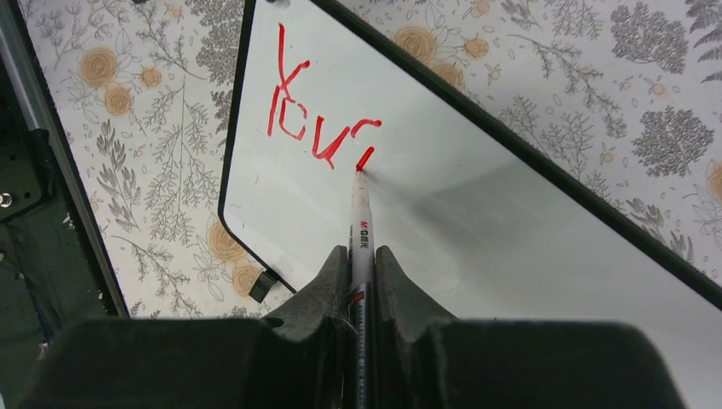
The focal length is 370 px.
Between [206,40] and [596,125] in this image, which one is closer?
[596,125]

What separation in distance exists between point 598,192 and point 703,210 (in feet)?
0.270

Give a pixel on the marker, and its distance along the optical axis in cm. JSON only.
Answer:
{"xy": [361, 213], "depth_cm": 15.6}

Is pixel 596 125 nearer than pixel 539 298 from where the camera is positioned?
No

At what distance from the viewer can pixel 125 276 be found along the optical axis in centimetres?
33.7

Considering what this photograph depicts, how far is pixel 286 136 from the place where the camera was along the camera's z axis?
0.204 metres

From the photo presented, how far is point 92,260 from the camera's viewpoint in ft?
1.115

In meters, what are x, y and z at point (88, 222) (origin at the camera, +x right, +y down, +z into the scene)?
(-0.261, 0.013, 0.344)

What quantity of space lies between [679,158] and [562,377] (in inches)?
14.58

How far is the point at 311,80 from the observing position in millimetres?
174

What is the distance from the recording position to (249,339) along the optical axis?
1.25 inches

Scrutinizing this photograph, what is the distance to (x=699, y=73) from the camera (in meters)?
0.305

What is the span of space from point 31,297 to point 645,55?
0.591 meters

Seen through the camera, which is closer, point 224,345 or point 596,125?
point 224,345

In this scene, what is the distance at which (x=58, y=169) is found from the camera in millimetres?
350

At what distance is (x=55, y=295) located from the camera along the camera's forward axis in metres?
0.339

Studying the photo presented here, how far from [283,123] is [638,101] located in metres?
0.299

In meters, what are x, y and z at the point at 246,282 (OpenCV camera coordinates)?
(-0.105, 0.065, 0.326)
